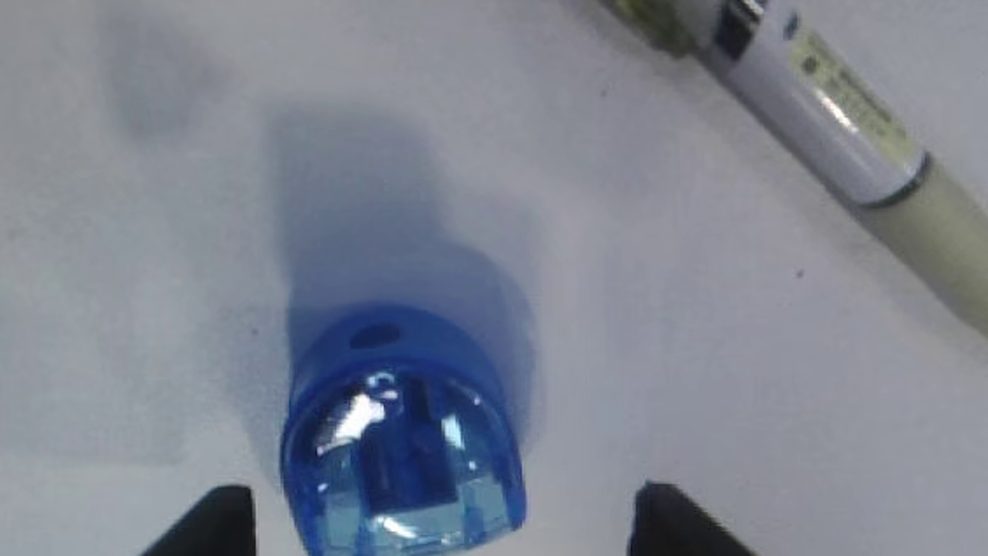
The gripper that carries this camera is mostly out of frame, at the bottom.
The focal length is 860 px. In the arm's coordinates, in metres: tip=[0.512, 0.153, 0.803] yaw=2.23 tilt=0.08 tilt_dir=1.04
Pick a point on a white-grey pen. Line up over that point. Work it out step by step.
White-grey pen: pixel (824, 97)
Spot straight below the gripper: (442, 500)
Gap right in the picture ≈ 0.050 m
Gap up in the picture ≈ 0.058 m
Picture right, in the arm's axes = (cos(yaw), sin(yaw)) = (cos(2.23), sin(2.23)) = (-0.612, 0.790)
Picture up, in the arm's axes = (-sin(yaw), cos(yaw)) = (-0.790, -0.612)
Move = gap right · picture right + gap up · picture up = 0.050 · (-0.612, 0.790) + 0.058 · (-0.790, -0.612) = (-0.076, 0.004) m
Target = tip + move = (0.512, 0.153) + (-0.076, 0.004) = (0.436, 0.157) m
Length of the move = √((-0.076)² + 0.004²) = 0.076 m
Lined up before moving (within 0.02 m)? 0.076 ≥ 0.02, so no
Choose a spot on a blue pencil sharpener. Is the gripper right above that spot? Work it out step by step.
Blue pencil sharpener: pixel (402, 456)
Spot straight below the gripper: (442, 500)
Gap right in the picture ≈ -0.006 m
Gap up in the picture ≈ 0.008 m
Picture right, in the arm's axes = (cos(yaw), sin(yaw)) = (cos(2.23), sin(2.23)) = (-0.612, 0.790)
Picture up, in the arm's axes = (-sin(yaw), cos(yaw)) = (-0.790, -0.612)
Move = gap right · picture right + gap up · picture up = -0.006 · (-0.612, 0.790) + 0.008 · (-0.790, -0.612) = (-0.003, -0.010) m
Target = tip + move = (0.512, 0.153) + (-0.003, -0.010) = (0.509, 0.143) m
Length of the move = √((-0.003)² + (-0.010)²) = 0.010 m
Lined up (within 0.02 m)? 0.010 < 0.02, so yes
